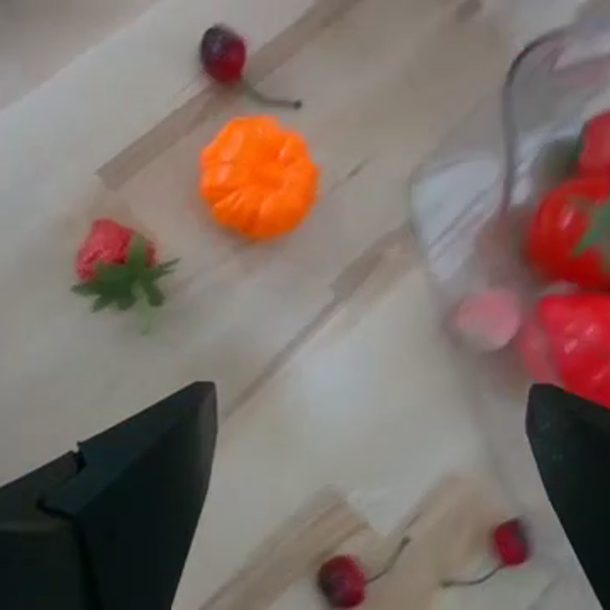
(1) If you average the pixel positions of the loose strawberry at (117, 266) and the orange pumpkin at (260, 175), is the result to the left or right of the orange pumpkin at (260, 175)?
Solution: Left
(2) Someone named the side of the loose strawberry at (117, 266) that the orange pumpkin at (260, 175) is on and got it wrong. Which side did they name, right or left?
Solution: Left
